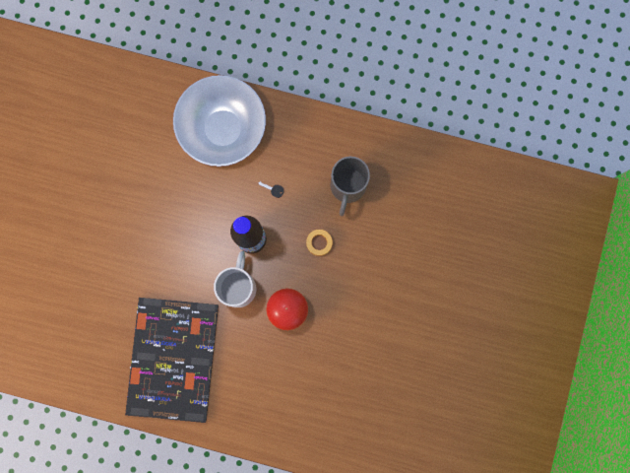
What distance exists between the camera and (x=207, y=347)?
1674 millimetres

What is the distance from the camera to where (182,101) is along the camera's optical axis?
168.4 cm

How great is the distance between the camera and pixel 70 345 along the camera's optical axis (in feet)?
5.539

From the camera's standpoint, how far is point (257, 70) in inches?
103.33

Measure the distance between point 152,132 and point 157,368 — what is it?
480mm

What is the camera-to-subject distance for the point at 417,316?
1694 mm

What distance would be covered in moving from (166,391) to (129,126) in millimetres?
545

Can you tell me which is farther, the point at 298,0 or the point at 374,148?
the point at 298,0

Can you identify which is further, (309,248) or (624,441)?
(309,248)

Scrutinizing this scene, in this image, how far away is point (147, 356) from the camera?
1.672 m

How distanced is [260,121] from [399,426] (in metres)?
0.668

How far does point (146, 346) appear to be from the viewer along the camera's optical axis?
167.5cm

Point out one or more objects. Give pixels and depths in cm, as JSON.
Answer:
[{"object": "mug", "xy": [235, 285], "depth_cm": 169.7}]

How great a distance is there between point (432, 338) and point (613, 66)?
4.521 feet

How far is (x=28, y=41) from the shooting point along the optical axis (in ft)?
5.762

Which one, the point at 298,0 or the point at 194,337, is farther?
the point at 298,0

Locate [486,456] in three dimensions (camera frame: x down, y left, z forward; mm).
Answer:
(435, -340, 1664)

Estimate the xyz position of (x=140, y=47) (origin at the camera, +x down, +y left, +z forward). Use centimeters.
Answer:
(-59.0, 54.7, 263.3)
